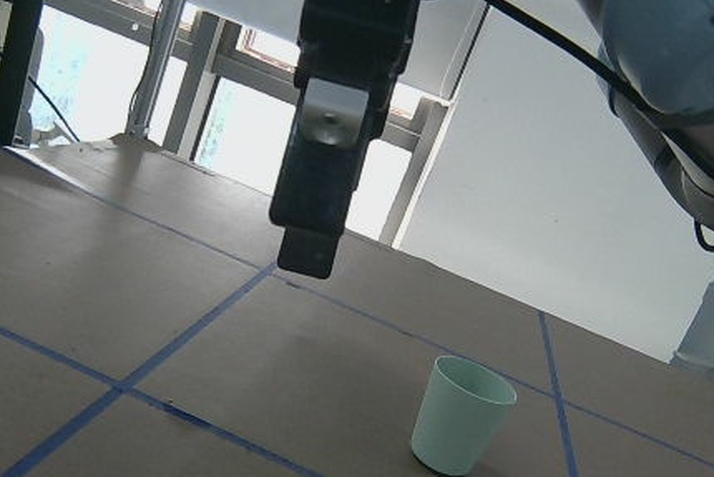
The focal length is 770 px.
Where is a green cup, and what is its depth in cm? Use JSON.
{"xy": [467, 404], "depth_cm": 64.1}
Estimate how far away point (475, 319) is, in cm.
114.2
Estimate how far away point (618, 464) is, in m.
0.837
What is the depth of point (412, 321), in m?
1.027
